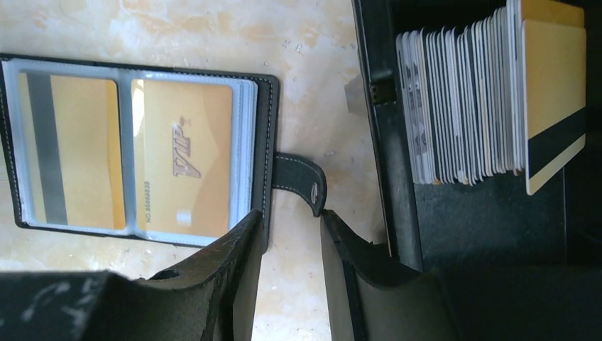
Q: If you ran np.flipud on the photo, which side would the gold card near (180, 110) appear on, left or right?
A: Left
Q: Of the two sideways gaps around the gold card near (180, 110), is the gap to the left border the smaller one?
A: Yes
